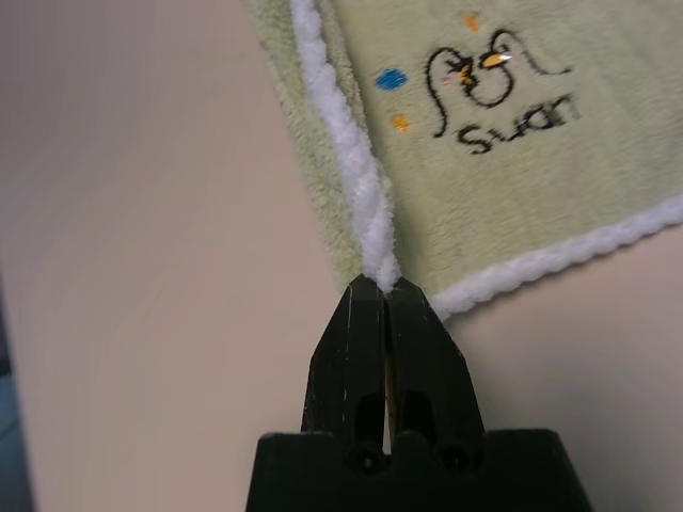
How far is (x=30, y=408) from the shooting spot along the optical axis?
0.462 feet

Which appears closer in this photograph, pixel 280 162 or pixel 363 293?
pixel 363 293

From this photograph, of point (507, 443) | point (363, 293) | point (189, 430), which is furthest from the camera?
point (189, 430)

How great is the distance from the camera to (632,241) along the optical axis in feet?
0.456

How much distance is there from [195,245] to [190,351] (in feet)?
0.126

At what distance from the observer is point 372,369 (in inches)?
3.31

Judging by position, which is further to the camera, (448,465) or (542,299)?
(542,299)

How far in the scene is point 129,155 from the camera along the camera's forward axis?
0.165 metres

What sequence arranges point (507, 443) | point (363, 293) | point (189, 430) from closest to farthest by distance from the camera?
point (507, 443), point (363, 293), point (189, 430)

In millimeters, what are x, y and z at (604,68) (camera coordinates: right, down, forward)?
(99, -69, 153)

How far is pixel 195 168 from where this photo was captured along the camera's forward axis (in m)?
0.161

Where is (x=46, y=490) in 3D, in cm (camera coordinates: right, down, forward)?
(-9.4, 7.6, 13.4)

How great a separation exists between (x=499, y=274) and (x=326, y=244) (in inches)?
2.33

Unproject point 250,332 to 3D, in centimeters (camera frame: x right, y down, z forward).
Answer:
(-3.0, 2.7, 14.8)

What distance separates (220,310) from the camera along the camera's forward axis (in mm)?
150

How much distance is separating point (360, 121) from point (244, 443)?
11.4 cm

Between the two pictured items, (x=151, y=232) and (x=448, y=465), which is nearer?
(x=448, y=465)

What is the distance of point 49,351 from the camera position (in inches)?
5.96

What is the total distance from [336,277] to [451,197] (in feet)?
0.158

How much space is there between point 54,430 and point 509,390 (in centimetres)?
15.4

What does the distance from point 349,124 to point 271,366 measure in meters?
0.084

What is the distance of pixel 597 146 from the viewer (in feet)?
0.473

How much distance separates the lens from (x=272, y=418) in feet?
0.464
